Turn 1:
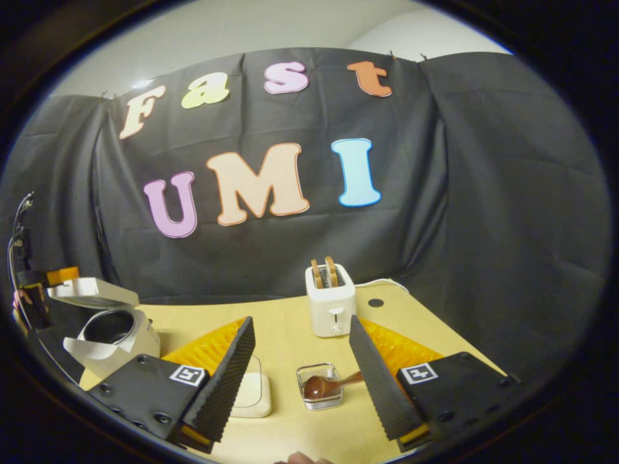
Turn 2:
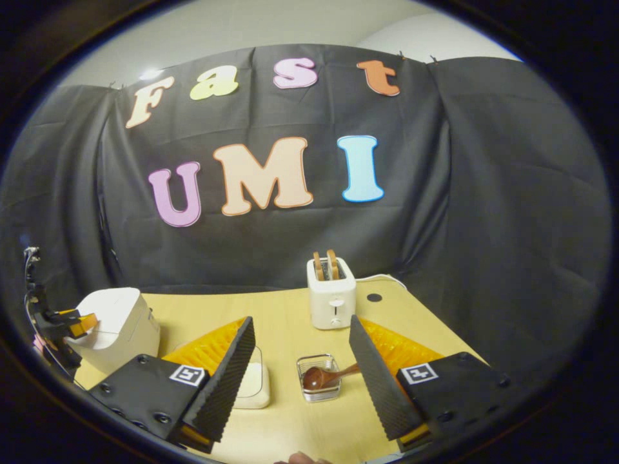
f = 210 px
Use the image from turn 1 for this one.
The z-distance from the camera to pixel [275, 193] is 785 mm.
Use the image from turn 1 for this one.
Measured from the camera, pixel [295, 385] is 359 mm away.
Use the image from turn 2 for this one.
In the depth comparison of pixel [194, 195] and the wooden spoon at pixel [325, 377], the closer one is the wooden spoon at pixel [325, 377].
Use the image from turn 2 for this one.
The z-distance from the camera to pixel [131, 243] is 717 mm.
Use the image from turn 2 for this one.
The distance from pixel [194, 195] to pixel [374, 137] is 810 mm.
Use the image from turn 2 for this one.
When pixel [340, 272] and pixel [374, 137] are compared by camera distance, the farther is pixel [374, 137].
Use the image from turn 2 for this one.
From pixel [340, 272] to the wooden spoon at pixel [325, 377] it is 372 mm.
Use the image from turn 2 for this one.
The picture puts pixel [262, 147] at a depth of 749 mm.
